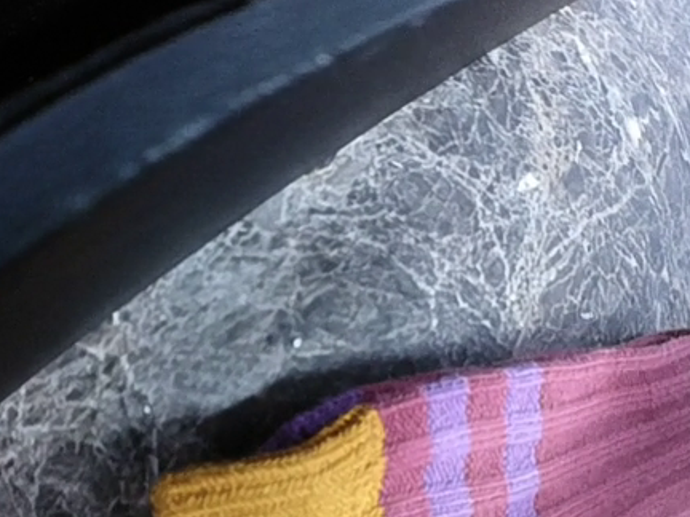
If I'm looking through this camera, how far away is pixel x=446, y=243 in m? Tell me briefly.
Roughly 0.127 m from the viewpoint.
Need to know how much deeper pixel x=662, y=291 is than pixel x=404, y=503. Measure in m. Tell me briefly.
by 0.074 m
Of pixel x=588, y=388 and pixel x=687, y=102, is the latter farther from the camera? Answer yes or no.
yes
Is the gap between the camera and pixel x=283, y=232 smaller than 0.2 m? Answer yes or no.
yes
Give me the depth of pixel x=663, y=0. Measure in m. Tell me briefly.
It's 0.226 m away.
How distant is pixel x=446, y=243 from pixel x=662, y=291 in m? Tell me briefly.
0.095 m or so.
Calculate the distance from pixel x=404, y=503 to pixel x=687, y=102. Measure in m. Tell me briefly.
About 0.216 m.
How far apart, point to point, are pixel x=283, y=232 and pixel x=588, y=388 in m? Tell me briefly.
0.078 m or so.
